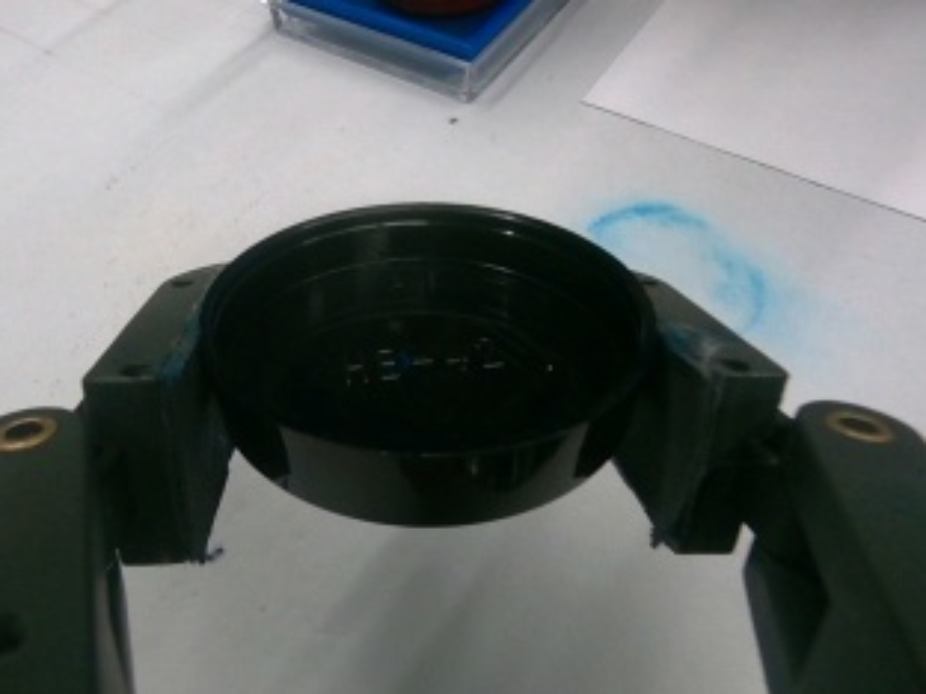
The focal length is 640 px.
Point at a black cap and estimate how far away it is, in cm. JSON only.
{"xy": [425, 375], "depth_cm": 10.2}
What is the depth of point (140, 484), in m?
0.08
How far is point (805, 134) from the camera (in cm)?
18.5
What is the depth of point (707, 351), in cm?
8.1
